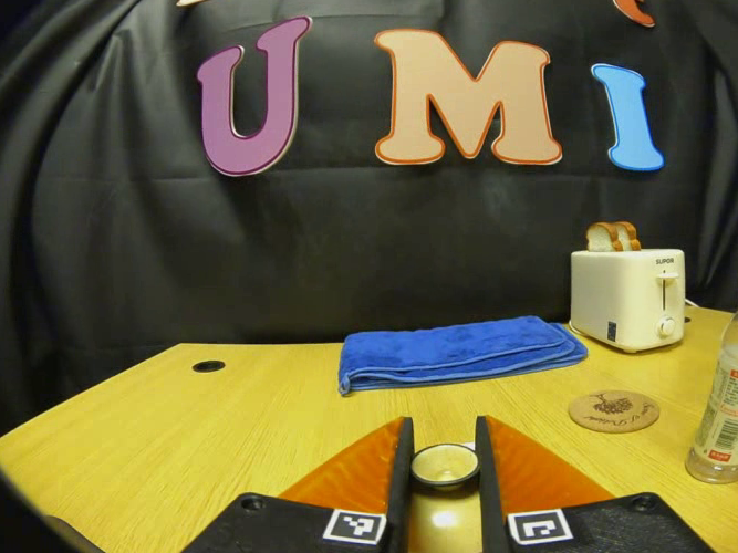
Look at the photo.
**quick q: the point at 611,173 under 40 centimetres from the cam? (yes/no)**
No.

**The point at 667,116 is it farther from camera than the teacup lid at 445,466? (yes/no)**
Yes.

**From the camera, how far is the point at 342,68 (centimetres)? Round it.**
The depth is 55 centimetres.

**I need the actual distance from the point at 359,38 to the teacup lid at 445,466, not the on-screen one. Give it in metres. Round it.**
Close to 0.74 metres.

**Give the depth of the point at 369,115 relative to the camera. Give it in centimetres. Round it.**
About 56 centimetres from the camera.

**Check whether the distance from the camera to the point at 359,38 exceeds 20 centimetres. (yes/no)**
Yes.

